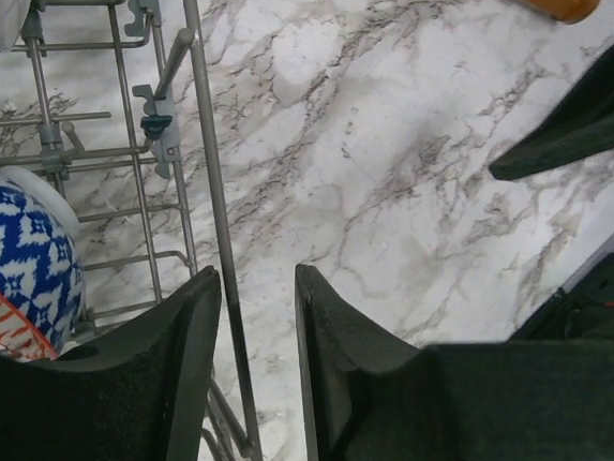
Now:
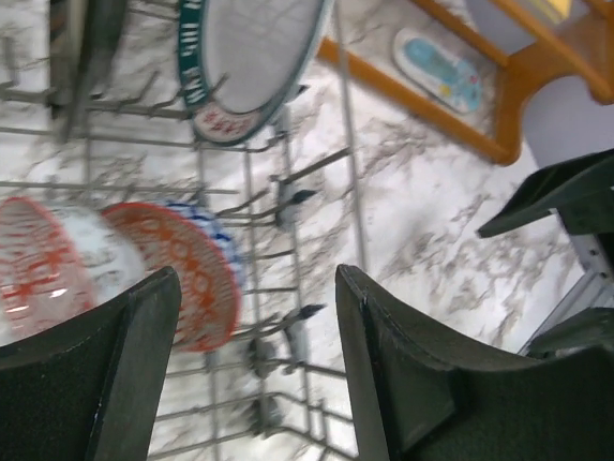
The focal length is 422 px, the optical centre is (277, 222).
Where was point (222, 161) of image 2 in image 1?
[104, 64]
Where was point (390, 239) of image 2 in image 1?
[381, 152]
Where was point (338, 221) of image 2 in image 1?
[298, 134]
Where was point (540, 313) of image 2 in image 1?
[604, 229]
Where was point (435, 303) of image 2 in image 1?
[448, 233]
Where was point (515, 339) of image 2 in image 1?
[562, 267]
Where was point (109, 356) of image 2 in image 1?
on the gripper
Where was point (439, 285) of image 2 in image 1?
[455, 208]
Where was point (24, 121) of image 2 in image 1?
out of view
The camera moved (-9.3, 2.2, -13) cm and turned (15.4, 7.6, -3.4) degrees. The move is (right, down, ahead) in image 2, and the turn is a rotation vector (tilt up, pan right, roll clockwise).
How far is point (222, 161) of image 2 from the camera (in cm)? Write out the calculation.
In image 1: (104, 64)
Lens distortion: small
With the camera's turn undone = (104, 64) rotated by (-15.4, -7.6, 3.4) degrees = (55, 167)
Disparity in x = 55 - 222 = -167 px
Pixels from centre = 55 - 277 = -222 px
Depth = (focal length * move right - pixels from centre * move ahead) / disparity = (422 * (-9.3) - (-222) * (-13)) / (-167) = (-3924.6 - 2886) / (-167) = -6810.6 / (-167) = 40.8 cm
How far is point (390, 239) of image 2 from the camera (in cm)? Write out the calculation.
In image 1: (381, 152)
Lens distortion: small
With the camera's turn undone = (381, 152) rotated by (-15.4, -7.6, 3.4) degrees = (323, 271)
Disparity in x = 323 - 390 = -67 px
Pixels from centre = 323 - 277 = 46 px
Depth = (focal length * move right - pixels from centre * move ahead) / disparity = (422 * (-9.3) - 46 * (-13)) / (-67) = (-3924.6 - (-598)) / (-67) = -3326.6 / (-67) = 49.7 cm
